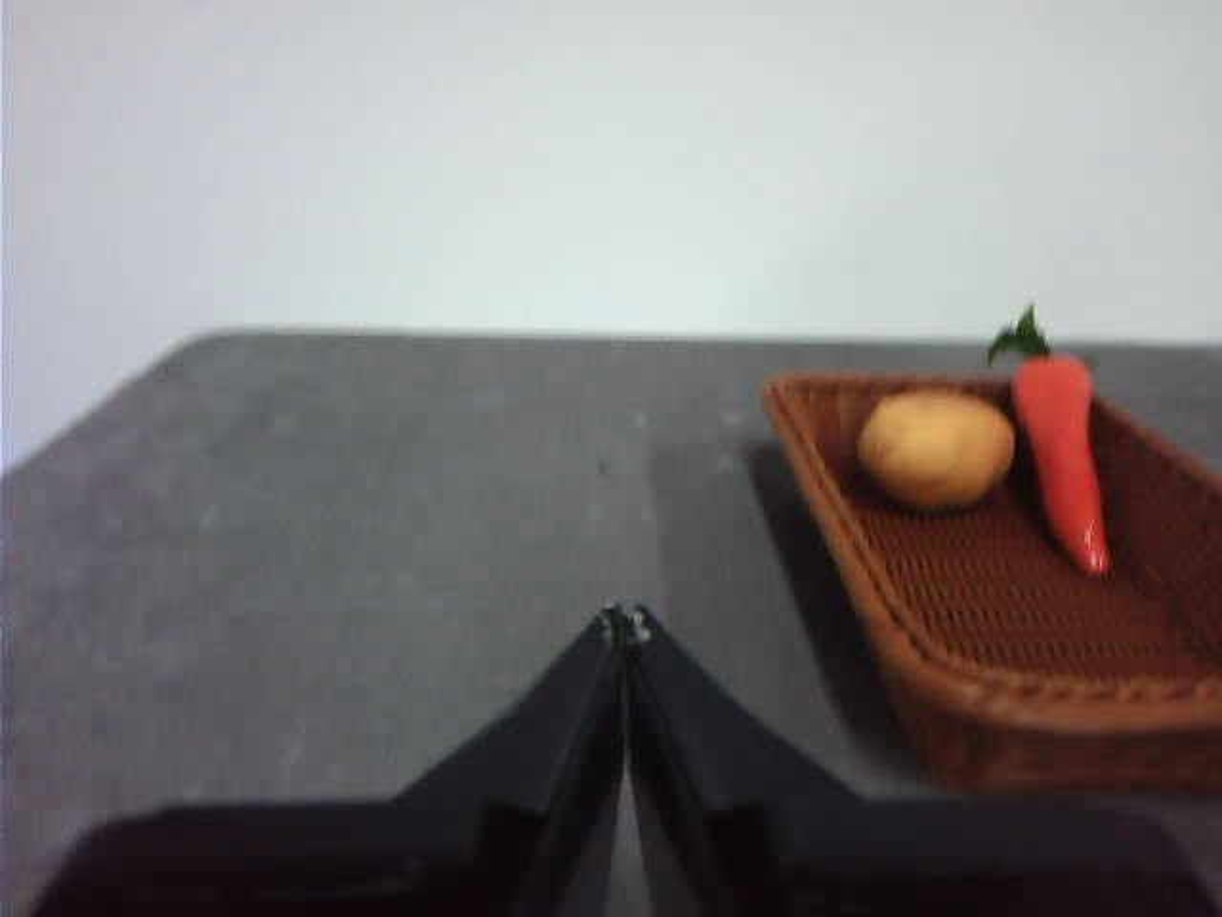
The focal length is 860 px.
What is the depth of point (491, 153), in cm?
71.2
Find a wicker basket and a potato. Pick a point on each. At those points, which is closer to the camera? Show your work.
Wicker basket: at (1079, 658), depth ≈ 35.2 cm
Potato: at (936, 447), depth ≈ 43.2 cm
Depths: 35.2 < 43.2
Closer: wicker basket
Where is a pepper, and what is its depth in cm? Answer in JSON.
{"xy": [1051, 386], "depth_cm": 46.9}
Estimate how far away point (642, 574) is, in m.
0.418
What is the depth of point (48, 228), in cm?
71.5
